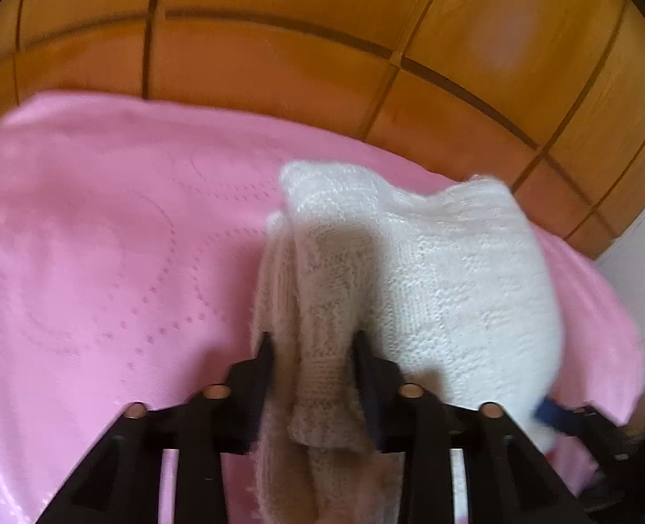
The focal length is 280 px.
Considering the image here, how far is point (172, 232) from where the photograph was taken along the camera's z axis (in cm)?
19.1

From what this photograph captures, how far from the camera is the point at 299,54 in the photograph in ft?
1.09

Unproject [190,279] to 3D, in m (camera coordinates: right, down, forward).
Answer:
(-0.088, 0.011, 0.169)

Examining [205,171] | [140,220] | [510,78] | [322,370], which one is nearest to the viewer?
[322,370]

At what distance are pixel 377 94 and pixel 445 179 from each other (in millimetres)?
204

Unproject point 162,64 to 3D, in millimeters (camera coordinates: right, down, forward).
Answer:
(-257, -329, 309)

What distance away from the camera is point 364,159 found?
0.39 metres

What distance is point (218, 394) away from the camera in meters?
0.07

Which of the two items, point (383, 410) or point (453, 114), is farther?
point (453, 114)

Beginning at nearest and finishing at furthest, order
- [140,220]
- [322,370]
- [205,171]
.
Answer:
[322,370] → [140,220] → [205,171]

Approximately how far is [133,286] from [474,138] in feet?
1.87

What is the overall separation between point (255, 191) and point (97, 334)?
0.608 ft

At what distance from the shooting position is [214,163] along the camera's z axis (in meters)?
0.27

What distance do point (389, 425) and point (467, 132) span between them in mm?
532

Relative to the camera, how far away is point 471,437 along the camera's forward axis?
6.0cm

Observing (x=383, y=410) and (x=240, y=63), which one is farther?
(x=240, y=63)

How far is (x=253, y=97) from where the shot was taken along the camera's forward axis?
0.39 m

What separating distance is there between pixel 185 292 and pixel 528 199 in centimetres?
74.3

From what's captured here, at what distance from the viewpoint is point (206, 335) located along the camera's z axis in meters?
0.15

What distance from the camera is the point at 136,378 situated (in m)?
0.12

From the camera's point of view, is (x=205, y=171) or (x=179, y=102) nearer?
(x=205, y=171)

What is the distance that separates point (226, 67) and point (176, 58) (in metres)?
0.09

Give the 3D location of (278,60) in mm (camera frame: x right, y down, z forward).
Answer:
(-65, -310, 338)
